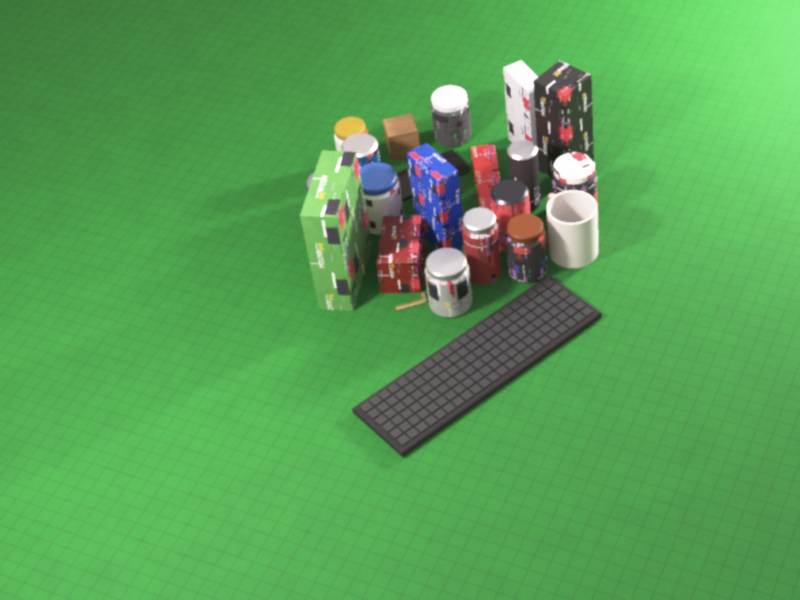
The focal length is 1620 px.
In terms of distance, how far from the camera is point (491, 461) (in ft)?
8.301

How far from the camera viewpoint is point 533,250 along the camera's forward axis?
2738 millimetres

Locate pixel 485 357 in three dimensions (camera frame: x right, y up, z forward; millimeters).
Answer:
(141, -95, 2662)

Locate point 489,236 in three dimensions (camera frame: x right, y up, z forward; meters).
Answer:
(0.151, 0.107, 2.722)

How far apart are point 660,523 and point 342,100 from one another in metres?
1.190

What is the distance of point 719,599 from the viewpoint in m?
2.311

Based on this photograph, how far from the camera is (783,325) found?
266.5cm

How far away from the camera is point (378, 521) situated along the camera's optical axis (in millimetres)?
2472

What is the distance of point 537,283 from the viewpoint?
9.100 ft

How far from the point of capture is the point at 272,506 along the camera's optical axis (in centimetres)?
251.4

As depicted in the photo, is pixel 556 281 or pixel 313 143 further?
pixel 313 143

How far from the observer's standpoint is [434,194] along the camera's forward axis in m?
2.768

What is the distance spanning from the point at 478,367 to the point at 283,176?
0.643 m

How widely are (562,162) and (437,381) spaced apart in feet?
1.579

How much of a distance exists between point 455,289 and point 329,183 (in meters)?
0.275

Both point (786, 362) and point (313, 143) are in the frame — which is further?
point (313, 143)

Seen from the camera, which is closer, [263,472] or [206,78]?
[263,472]

